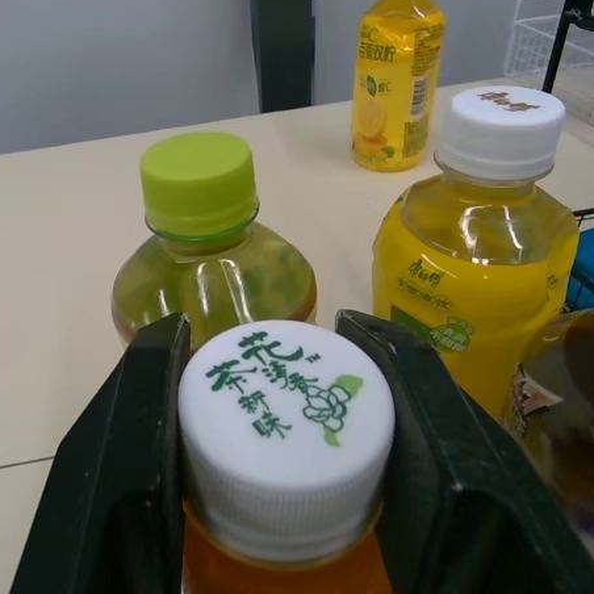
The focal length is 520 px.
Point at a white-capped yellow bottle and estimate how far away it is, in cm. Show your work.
Location: (398, 42)
Opposite edges: (356, 61), (438, 71)
Apparent size = √((438 − 356)² + (71 − 61)²) = 83 px
Actual size ≈ 6.3 cm
Depth = focal length × actual size / apparent size = 520 × 6.3 / 83 = 39.5 cm
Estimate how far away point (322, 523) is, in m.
0.064
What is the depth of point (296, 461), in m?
0.064
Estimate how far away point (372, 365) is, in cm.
7.6
